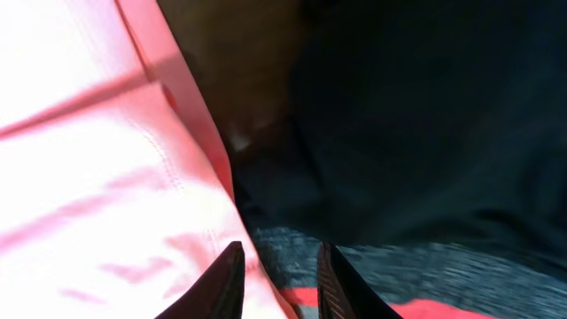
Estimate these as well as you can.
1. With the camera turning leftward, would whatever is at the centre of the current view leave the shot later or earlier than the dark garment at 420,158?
Later
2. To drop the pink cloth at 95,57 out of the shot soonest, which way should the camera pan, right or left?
Right
